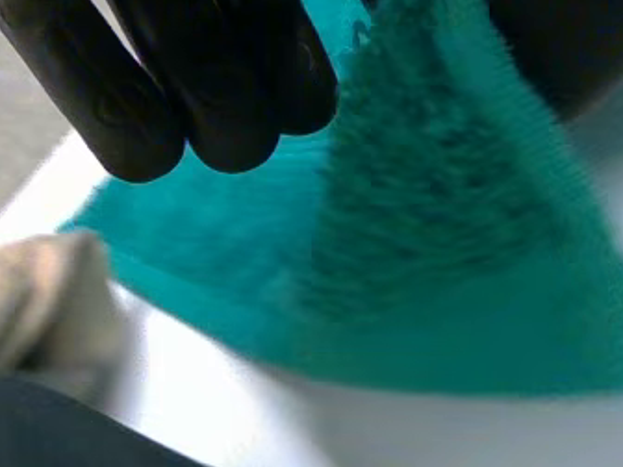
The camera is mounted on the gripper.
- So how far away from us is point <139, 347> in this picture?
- 0.294 metres
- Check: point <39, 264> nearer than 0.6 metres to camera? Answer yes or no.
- Yes
